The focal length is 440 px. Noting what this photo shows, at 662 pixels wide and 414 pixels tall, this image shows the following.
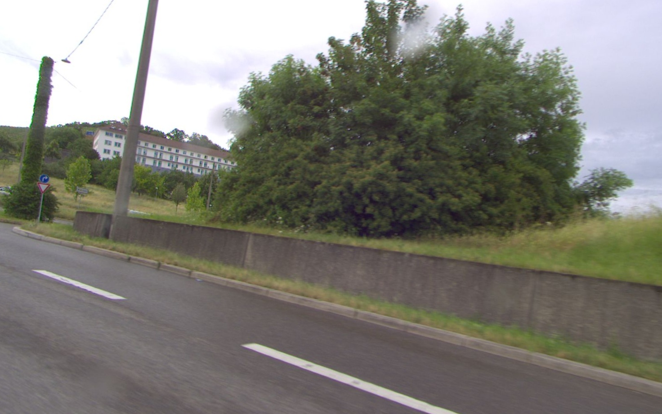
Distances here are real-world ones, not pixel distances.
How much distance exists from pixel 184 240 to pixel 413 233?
23.1ft

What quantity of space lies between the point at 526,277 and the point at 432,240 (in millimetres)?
4712

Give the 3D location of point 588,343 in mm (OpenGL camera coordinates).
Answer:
(4363, -2219, -7178)

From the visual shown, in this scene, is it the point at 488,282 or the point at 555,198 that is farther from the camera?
the point at 555,198

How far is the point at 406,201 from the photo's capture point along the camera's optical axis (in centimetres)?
1249

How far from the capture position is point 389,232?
13.1 m

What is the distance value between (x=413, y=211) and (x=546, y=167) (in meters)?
5.65

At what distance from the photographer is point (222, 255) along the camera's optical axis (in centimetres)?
1289

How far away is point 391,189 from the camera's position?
12.1 metres

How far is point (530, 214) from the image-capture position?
13.6 m

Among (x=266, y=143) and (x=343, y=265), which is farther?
(x=266, y=143)

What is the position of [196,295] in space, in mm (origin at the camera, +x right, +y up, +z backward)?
(-2652, -1687, -8877)

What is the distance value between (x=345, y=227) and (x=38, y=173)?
3137cm

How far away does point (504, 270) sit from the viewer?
27.2 feet

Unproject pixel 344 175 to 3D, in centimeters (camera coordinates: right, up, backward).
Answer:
(41, 92, -1352)

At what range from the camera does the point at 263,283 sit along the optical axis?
10360mm

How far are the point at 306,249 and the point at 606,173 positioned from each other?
1205 centimetres

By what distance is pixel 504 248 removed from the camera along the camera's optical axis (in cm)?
1067

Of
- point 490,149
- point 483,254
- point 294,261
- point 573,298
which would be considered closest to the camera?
point 573,298

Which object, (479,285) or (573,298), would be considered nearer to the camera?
(573,298)

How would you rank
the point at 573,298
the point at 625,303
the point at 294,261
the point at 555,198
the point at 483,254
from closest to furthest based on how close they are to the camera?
the point at 625,303 < the point at 573,298 < the point at 483,254 < the point at 294,261 < the point at 555,198

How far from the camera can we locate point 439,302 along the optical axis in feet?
29.2

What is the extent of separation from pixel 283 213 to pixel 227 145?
16.3 feet
